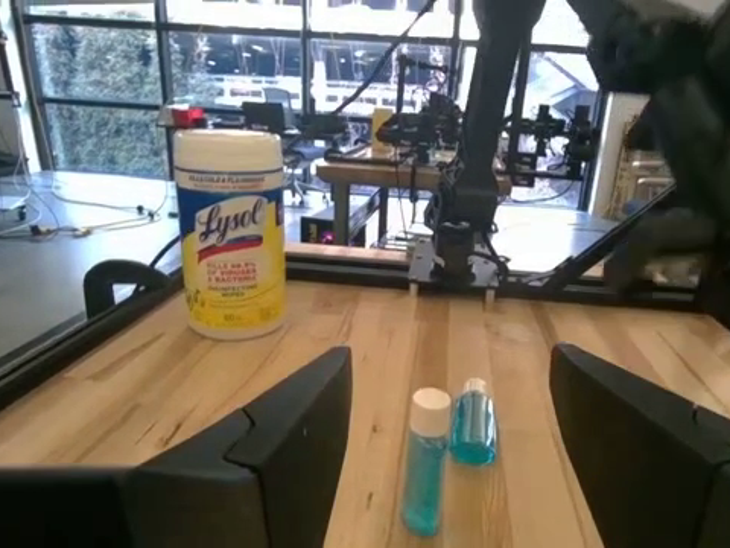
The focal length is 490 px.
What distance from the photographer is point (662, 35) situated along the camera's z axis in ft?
0.913

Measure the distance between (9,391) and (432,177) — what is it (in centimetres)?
159.9

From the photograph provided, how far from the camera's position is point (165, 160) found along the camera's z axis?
5.005 meters

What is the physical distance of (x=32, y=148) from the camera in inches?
196.66

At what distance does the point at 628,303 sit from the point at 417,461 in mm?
503

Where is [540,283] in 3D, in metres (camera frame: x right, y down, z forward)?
(0.248, 0.014, 0.672)

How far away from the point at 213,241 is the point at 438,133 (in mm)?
1486

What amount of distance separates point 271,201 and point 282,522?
466 mm

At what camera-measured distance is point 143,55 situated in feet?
15.525

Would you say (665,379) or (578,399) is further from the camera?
(665,379)

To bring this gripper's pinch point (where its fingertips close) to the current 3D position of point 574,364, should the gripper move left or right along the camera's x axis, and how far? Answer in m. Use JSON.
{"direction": "right", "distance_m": 0.019}

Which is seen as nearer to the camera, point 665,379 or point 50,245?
point 665,379

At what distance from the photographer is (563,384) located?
3.79 inches

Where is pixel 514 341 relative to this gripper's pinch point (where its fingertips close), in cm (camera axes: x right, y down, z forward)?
(15.2, 5.8, 44.5)

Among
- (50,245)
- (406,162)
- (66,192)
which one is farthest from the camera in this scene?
(66,192)

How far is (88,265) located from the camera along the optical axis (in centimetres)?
340.4

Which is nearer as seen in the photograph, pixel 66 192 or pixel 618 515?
pixel 618 515

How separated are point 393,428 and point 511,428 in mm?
99

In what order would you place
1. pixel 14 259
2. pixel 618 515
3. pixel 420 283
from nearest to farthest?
pixel 618 515 < pixel 420 283 < pixel 14 259

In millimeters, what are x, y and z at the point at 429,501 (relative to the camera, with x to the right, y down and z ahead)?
(40, 139, 296)

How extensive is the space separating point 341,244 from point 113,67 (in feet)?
12.906

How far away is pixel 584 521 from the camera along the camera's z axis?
1.006 feet

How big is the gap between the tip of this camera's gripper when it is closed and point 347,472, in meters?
0.275

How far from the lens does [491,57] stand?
0.543m

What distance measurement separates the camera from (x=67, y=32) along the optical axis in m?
4.791

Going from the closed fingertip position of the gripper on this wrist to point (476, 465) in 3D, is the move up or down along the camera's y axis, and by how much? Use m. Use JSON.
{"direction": "down", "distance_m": 0.122}

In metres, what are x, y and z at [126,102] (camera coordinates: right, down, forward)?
(-2.247, -1.627, 4.903)
